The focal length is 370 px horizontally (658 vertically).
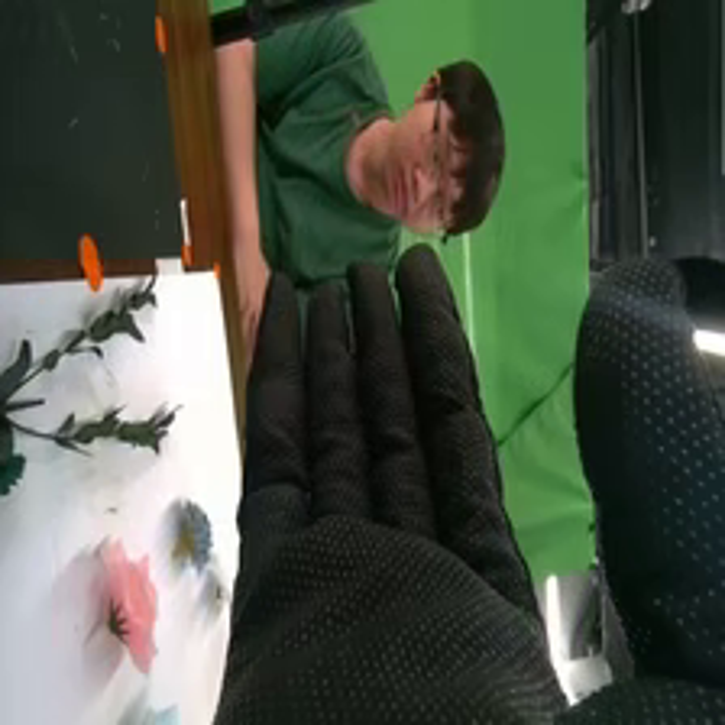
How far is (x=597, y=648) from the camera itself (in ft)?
9.321

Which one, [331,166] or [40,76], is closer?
[40,76]

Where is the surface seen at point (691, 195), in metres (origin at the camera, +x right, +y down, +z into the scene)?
(1.805, -0.514, 2.014)

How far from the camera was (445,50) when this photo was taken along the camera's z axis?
53.08 inches

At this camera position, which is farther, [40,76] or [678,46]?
[678,46]

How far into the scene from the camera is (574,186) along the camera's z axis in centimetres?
135.7

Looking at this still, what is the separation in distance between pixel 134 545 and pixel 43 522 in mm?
68

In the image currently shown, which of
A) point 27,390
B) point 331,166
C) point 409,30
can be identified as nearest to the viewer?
point 27,390

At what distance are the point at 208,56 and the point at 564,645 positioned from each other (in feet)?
10.954

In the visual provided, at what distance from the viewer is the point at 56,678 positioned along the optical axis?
0.187 m

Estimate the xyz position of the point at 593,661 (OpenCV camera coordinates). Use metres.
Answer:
(1.774, 1.321, 2.819)

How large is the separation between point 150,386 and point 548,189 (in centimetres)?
142.4

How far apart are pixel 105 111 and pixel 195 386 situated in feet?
0.483

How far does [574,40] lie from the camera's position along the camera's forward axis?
135.5cm

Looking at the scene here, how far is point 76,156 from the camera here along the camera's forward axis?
225 millimetres

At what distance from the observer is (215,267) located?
410 millimetres

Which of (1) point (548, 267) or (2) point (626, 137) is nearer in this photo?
(1) point (548, 267)

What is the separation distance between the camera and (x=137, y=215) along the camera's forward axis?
28.0cm

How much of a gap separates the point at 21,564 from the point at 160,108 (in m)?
0.234

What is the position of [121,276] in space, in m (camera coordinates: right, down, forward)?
(-0.173, -0.033, 0.256)

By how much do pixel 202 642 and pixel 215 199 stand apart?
0.882 ft

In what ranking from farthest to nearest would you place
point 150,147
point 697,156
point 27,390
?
point 697,156, point 150,147, point 27,390

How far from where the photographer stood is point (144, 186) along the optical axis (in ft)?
0.953
